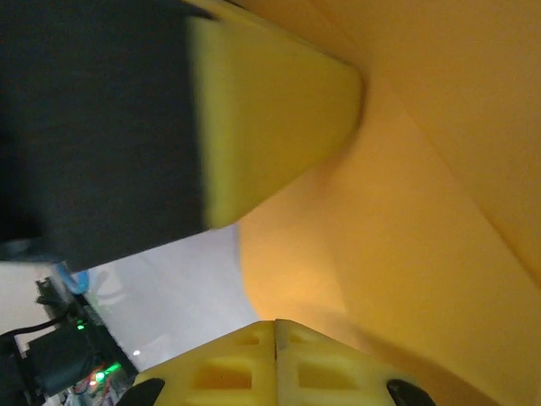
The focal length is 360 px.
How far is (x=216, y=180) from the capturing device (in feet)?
0.198

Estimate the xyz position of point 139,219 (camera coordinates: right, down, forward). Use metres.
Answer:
(-0.023, 0.003, 0.064)

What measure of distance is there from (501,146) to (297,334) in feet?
0.183

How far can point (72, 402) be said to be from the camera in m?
0.705

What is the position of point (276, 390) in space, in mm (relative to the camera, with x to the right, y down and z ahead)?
(1, 31, 60)

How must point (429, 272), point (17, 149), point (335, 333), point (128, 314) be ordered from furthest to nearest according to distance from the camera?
1. point (128, 314)
2. point (335, 333)
3. point (429, 272)
4. point (17, 149)

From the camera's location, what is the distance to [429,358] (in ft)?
0.278

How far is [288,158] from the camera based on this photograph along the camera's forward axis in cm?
6.8

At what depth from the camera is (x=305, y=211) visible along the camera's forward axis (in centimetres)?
10.3

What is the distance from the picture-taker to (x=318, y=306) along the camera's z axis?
110 millimetres

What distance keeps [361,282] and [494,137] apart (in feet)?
0.156

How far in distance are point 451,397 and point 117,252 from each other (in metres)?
0.081

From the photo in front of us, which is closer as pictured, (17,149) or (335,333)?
(17,149)

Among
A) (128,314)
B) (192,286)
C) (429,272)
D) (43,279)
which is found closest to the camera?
(429,272)

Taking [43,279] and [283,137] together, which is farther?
[43,279]

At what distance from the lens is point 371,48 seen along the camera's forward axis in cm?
7.4

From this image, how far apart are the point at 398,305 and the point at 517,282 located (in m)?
0.028

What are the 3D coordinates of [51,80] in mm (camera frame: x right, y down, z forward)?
(-32, -18, 52)

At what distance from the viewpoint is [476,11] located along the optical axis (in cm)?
6.0

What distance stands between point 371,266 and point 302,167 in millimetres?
35

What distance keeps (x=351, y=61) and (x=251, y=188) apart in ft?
0.122

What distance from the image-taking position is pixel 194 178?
0.198 ft
